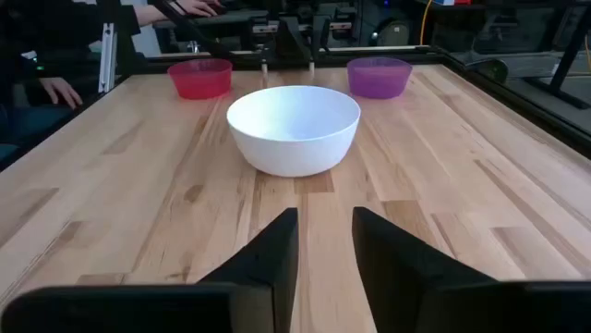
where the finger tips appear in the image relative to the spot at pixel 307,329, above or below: above
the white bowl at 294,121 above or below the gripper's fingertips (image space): above
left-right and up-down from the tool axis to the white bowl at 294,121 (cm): left: 2; down: 3
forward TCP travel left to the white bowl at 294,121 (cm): 33
